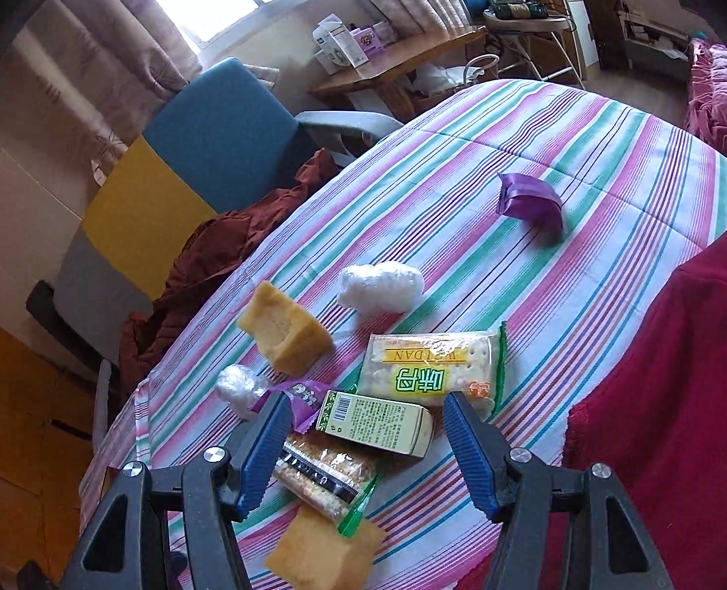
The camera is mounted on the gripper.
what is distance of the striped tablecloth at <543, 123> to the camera 27.8 centimetres from the camera.
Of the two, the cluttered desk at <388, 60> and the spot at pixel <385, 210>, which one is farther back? I think the cluttered desk at <388, 60>.
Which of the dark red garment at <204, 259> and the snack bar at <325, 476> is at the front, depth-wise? Going with the snack bar.
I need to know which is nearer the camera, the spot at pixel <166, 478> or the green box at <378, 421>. The spot at pixel <166, 478>.
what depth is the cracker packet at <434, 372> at Roughly 17.7 centimetres from the viewpoint.
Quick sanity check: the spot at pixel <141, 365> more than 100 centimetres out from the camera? no
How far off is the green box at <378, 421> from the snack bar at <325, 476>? Looks like 5.1 centimetres.
